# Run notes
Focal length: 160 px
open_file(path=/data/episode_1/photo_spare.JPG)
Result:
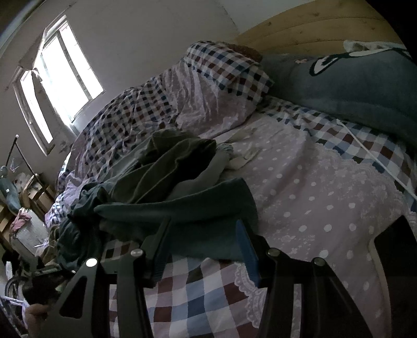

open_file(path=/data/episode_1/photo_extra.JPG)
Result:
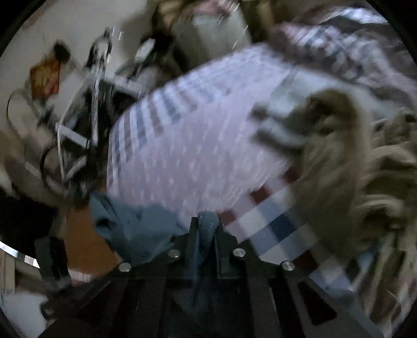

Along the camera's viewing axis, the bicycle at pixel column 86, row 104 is 42.6 inches out.
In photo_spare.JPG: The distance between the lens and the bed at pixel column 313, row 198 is 7.1 inches.
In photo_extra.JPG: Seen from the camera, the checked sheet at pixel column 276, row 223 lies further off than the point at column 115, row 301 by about 4.4 inches.
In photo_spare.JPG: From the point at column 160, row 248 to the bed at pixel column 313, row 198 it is 7.8 inches.
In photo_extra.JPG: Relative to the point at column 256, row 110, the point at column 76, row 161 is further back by 32.5 inches.
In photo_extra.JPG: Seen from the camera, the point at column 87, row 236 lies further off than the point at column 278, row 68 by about 27.1 inches.
